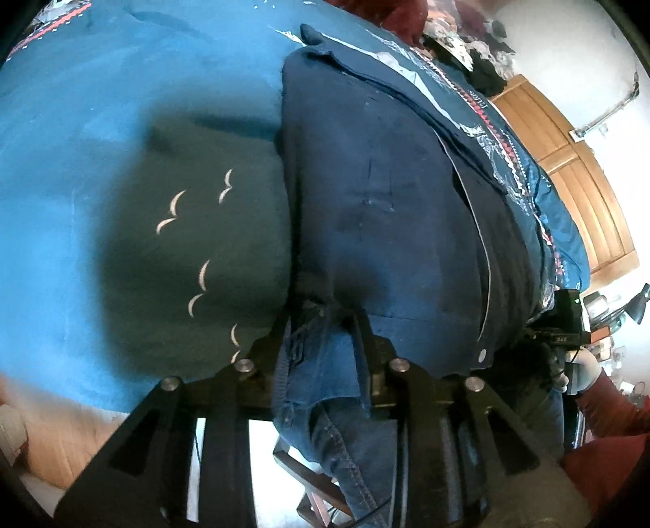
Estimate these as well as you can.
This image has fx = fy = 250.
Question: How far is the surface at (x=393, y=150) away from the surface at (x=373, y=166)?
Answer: 4.6 cm

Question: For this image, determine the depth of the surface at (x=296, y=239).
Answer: 11.9 cm

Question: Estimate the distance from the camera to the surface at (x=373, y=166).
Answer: 17.2 cm

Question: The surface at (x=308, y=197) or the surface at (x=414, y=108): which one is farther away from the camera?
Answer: the surface at (x=414, y=108)

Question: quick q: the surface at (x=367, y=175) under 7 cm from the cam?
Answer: no

